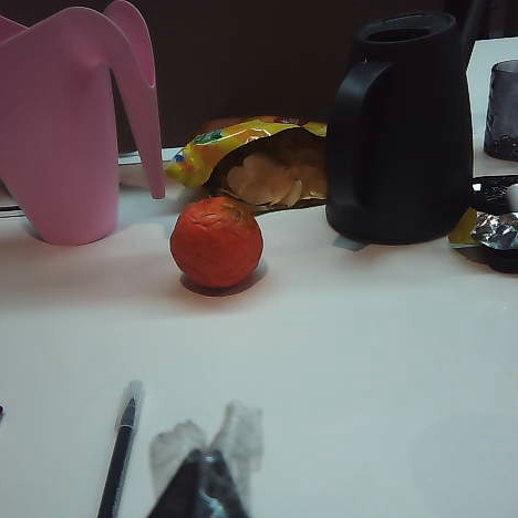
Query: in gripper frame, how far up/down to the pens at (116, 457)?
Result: down 151 mm
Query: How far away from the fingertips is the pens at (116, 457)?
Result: about 202 mm
